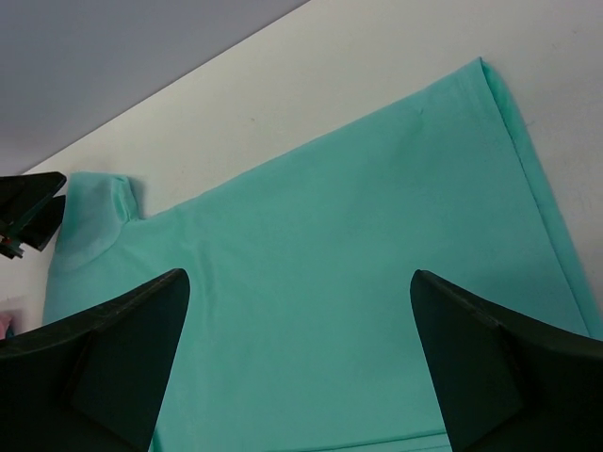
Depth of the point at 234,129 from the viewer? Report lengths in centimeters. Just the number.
36.5
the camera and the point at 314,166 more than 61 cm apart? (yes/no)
no
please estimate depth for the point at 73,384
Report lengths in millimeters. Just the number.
76
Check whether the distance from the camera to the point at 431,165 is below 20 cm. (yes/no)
no
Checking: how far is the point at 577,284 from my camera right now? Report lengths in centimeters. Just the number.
21.6
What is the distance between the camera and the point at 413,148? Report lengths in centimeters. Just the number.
27.4
